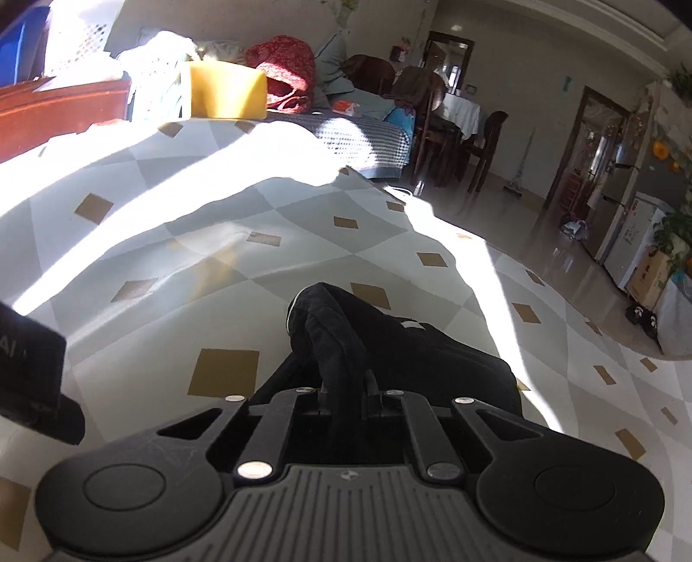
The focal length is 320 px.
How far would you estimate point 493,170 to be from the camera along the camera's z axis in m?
3.90

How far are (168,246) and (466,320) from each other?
0.38 meters

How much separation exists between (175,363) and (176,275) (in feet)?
0.45

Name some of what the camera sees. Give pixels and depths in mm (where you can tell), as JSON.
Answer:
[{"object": "yellow block", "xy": [227, 91], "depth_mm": 615}, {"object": "black garment", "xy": [390, 342]}, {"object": "grey-and-white checked cloth", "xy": [225, 276], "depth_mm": 303}]

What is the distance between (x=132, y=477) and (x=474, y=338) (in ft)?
1.13

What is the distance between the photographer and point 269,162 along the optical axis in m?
0.60

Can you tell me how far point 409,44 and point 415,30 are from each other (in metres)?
0.27

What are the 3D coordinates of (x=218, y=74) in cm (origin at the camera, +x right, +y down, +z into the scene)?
(-30.3, -52.7, 57.1)

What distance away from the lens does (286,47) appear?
3.839 feet

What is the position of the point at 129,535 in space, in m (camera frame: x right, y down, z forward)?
(-0.036, 0.039, 0.033)

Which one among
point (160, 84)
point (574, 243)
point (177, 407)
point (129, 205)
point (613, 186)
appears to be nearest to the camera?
point (177, 407)

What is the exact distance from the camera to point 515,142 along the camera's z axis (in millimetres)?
3638

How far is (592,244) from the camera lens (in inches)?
91.55

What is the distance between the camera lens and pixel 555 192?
12.072ft

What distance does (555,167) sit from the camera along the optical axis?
3.57 metres

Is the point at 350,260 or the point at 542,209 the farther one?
the point at 542,209

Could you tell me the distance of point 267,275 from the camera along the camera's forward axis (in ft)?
1.06

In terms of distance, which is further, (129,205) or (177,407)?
(129,205)
